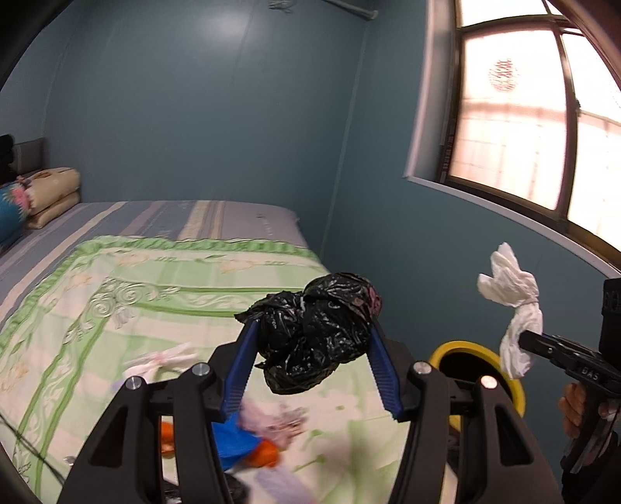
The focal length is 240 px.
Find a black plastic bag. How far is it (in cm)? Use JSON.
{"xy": [315, 329], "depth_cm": 10.2}
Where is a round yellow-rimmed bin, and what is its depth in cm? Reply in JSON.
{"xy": [469, 361], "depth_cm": 46.3}
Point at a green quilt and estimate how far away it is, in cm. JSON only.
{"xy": [121, 298], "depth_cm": 44.7}
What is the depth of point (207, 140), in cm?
133.7
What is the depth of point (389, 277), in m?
1.041
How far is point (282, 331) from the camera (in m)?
0.105
